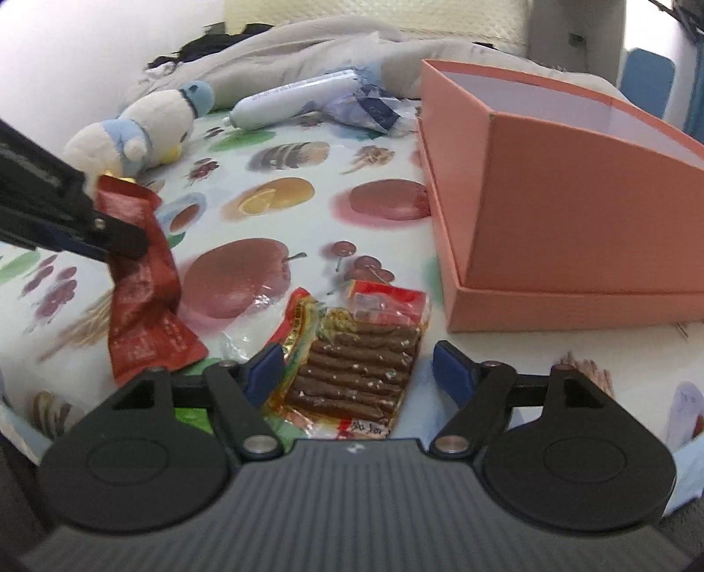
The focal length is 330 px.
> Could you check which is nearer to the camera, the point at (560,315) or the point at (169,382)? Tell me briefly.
The point at (169,382) is closest.
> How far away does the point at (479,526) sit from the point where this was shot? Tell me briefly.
It's roughly 35 millimeters from the lens.
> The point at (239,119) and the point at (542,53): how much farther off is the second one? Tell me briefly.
By about 940 millimeters.
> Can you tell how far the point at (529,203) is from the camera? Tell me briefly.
It's 123 millimeters away.
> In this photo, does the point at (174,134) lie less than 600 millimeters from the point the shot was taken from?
Yes.
